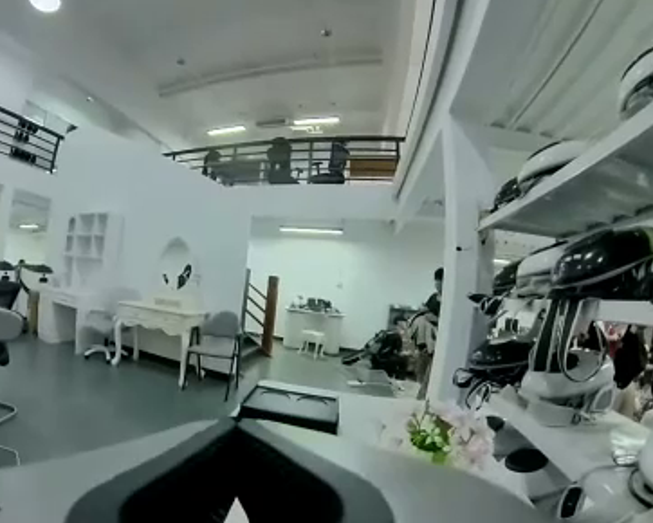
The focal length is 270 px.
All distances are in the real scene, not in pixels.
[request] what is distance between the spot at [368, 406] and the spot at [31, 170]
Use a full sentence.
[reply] The segment joining the spot at [368, 406] and the spot at [31, 170] has a length of 5.92 m.
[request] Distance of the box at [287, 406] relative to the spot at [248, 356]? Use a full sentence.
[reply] From the spot at [248, 356] to the box at [287, 406] it is 3.56 m.
